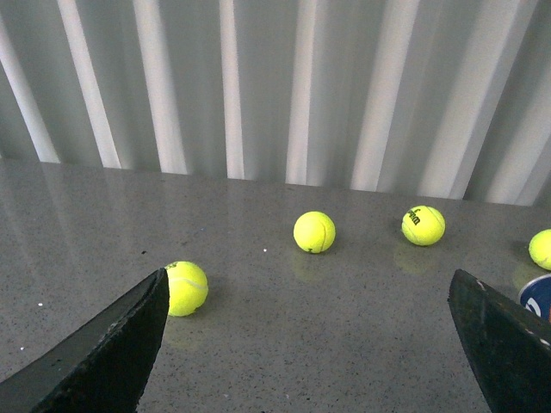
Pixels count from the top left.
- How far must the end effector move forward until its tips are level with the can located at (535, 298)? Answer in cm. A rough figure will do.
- 21 cm
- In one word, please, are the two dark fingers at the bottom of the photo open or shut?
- Open
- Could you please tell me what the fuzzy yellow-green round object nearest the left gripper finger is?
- A tennis ball
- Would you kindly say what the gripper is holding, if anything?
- The gripper isn't holding anything.
